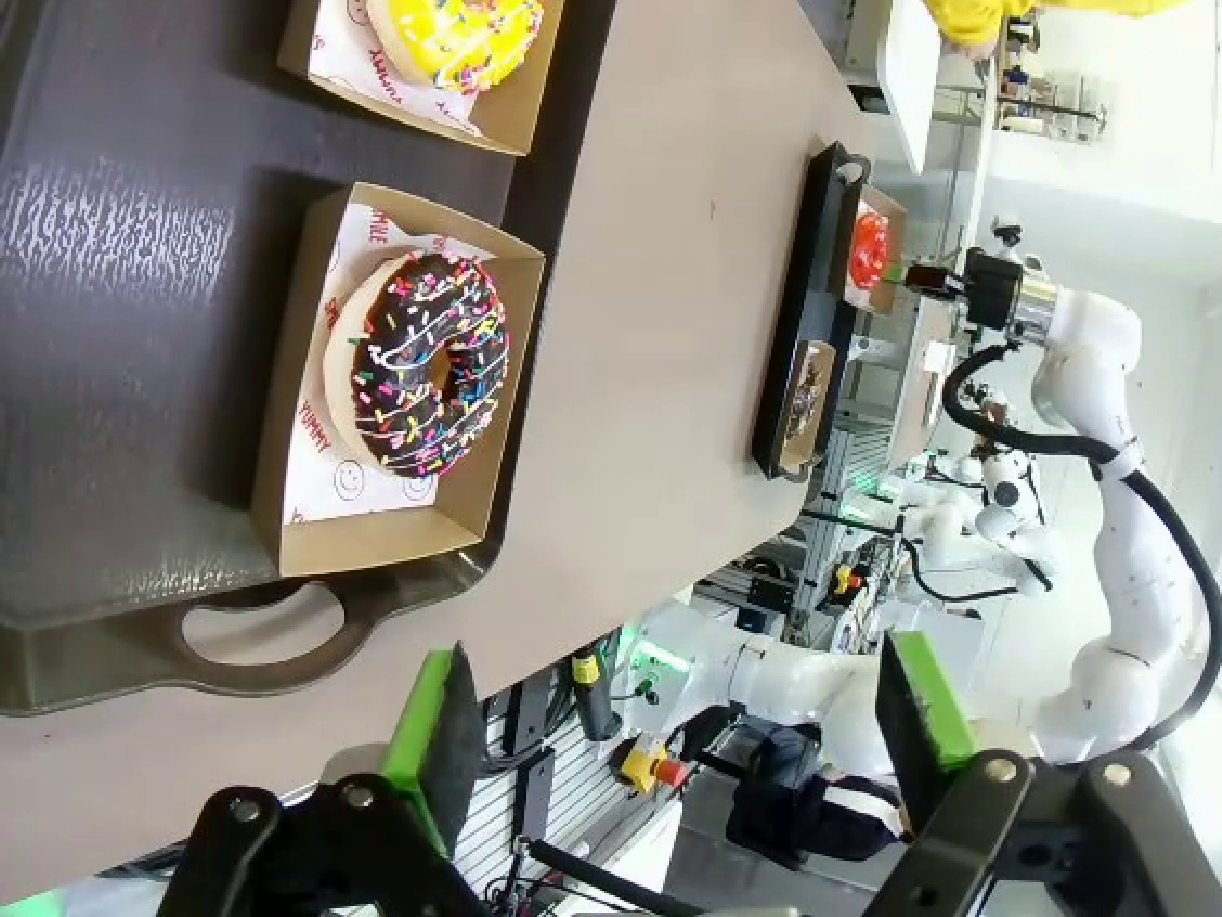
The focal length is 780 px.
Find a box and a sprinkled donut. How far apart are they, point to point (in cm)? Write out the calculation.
Box: at (369, 538), depth ≈ 31.1 cm
Sprinkled donut: at (421, 343), depth ≈ 28.6 cm
Offset across the image ≈ 8.7 cm
Depth offset = 31.1 - 28.6 = 2.5 cm
Distance = √(offset across the image² + depth offset²) = √(8.7² + 2.5²) = 9.1 cm
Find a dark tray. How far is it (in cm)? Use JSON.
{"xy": [165, 159], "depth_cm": 20.5}
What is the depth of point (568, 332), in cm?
46.5
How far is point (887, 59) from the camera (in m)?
1.173
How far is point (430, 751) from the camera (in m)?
0.101
